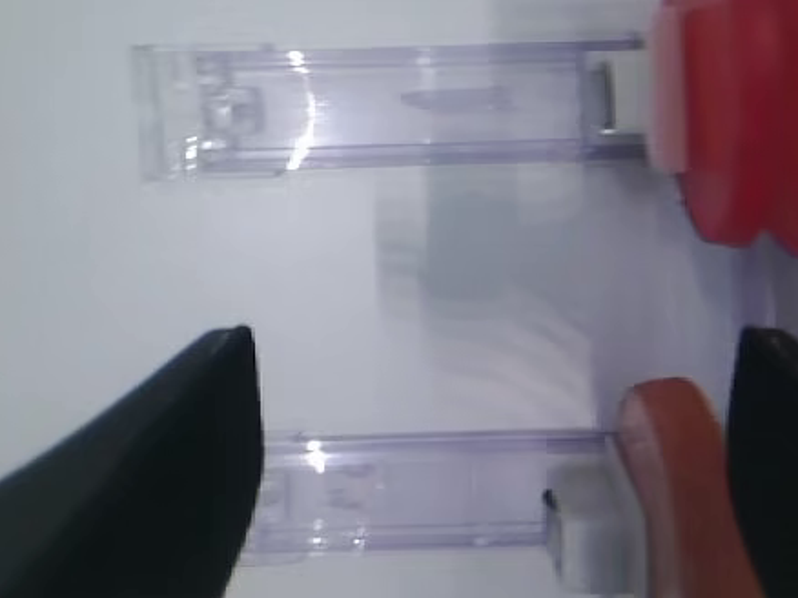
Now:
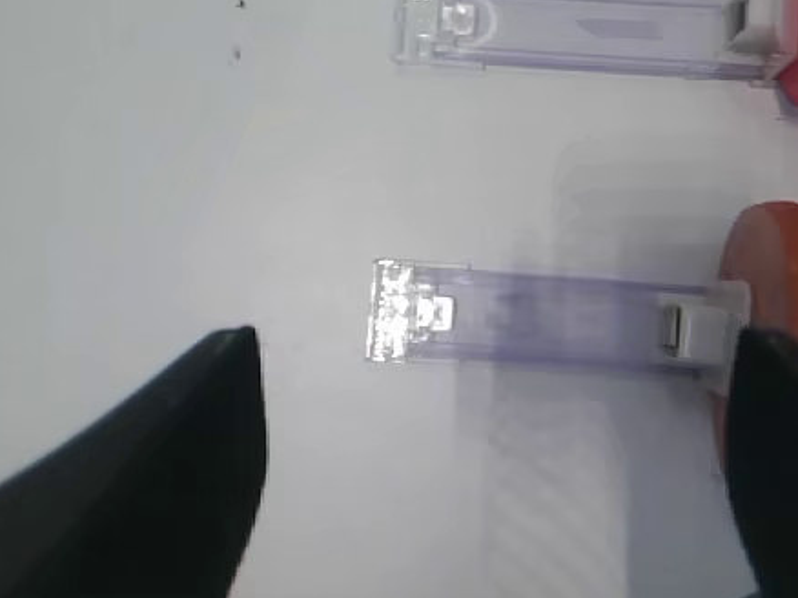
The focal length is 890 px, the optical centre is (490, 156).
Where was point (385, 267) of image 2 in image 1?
hidden
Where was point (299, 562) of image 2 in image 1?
out of view
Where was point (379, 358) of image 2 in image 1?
hidden
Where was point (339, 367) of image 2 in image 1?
hidden
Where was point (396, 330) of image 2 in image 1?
hidden
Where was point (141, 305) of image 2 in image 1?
out of view
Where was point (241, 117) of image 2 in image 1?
out of view
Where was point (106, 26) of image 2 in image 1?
out of view
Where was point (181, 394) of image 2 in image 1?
on the gripper
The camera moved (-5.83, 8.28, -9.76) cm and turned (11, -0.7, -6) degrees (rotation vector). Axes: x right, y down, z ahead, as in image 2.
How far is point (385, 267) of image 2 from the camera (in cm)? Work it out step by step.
In image 1: hidden, so can't triangulate
Depth ≈ 34.1 cm
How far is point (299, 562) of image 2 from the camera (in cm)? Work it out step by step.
In image 1: out of view, so can't triangulate
Depth ≈ 32.9 cm
